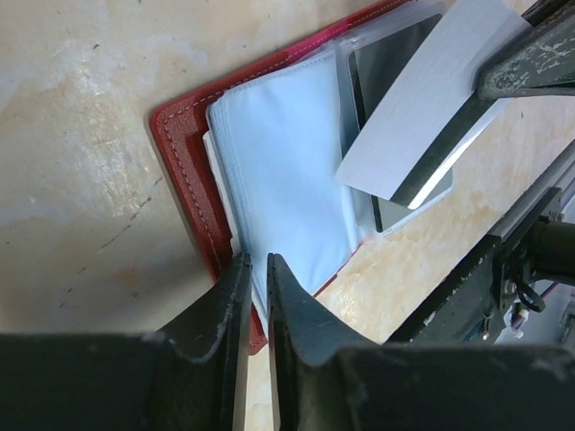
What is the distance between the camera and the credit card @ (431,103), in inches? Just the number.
6.8

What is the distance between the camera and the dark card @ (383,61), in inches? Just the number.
6.8

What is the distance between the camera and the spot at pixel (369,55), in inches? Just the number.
6.5

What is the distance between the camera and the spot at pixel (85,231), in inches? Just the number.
4.3

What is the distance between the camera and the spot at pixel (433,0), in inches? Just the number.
9.0

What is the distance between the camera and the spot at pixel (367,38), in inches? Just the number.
6.4

